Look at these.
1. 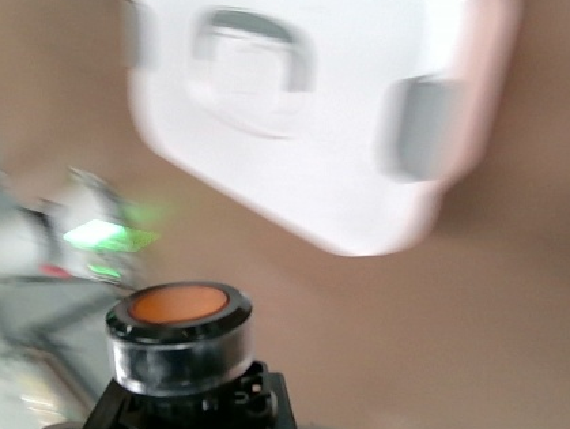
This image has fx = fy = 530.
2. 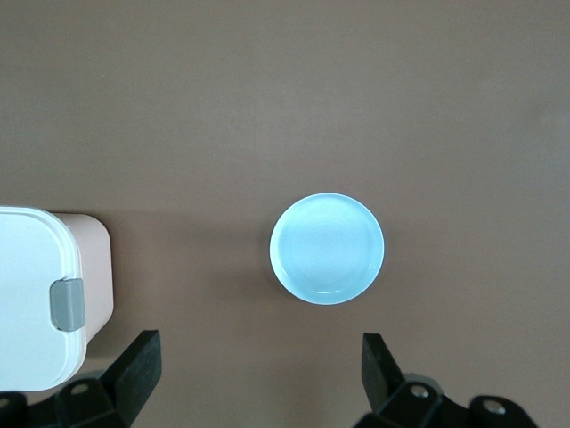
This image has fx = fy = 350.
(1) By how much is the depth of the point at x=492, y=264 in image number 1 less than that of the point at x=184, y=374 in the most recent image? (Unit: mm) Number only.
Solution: 84
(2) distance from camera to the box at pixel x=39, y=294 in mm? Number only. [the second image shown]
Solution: 429
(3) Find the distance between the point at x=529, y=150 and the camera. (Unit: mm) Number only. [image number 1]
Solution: 461
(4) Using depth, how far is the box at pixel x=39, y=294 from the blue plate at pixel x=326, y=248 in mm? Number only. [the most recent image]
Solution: 405
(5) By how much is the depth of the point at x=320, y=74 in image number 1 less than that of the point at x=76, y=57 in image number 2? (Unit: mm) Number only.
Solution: 150
